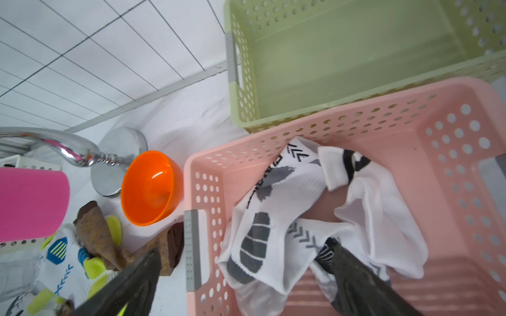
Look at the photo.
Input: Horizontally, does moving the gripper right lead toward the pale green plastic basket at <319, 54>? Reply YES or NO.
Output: YES
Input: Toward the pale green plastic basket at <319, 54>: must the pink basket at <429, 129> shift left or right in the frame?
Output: left
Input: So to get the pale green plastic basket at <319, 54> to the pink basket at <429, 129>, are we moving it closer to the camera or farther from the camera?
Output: closer
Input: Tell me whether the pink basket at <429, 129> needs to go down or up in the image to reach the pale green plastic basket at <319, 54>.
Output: up
